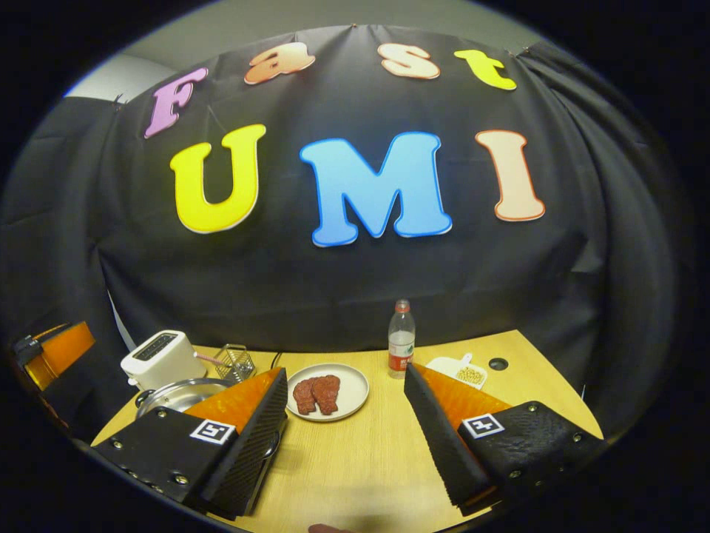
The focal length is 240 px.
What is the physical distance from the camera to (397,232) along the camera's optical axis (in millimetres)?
569

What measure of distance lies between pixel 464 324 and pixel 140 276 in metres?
1.045

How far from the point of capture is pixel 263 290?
613mm

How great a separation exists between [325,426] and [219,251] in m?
0.565

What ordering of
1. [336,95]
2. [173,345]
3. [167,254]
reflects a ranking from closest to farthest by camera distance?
[173,345], [336,95], [167,254]

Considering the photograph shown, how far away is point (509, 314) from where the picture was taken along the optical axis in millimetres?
608

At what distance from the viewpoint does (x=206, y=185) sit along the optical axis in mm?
513

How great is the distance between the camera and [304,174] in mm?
536

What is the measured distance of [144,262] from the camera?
1.760 feet

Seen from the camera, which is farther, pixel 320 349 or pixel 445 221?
pixel 320 349

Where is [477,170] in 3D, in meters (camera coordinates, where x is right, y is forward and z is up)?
(0.324, 0.513, 0.285)

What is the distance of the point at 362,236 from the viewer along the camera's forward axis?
0.574 m

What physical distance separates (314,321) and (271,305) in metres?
0.132

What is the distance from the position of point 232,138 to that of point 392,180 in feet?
1.447

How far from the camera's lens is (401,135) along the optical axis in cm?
50.3

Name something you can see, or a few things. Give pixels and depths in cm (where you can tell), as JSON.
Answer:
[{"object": "plastic bottle", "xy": [401, 348], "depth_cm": 50.5}, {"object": "white toaster", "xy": [161, 359], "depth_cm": 36.8}, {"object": "pot", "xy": [176, 392]}, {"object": "small wire basket", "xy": [235, 363]}, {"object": "wooden table", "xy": [368, 459]}]

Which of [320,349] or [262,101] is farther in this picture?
[320,349]

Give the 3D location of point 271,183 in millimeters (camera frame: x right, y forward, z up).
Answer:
(-209, 540, 239)
